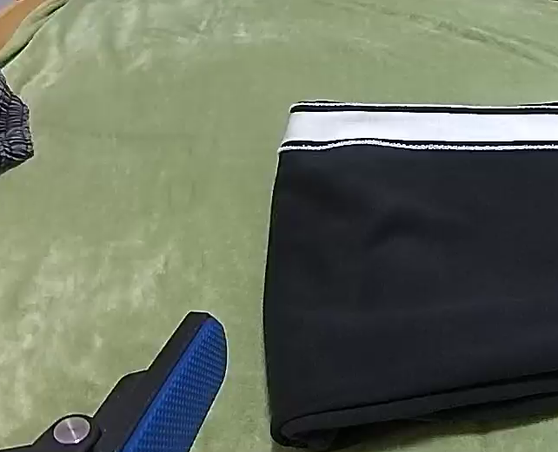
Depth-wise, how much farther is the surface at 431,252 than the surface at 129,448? 10.2in
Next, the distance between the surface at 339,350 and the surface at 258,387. 2.5in
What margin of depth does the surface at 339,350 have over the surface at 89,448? 8.3in
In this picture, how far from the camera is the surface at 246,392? 12.5in
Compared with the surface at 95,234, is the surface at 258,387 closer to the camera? yes
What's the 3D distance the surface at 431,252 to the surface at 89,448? 11.5in
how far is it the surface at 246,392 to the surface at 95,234 7.8in
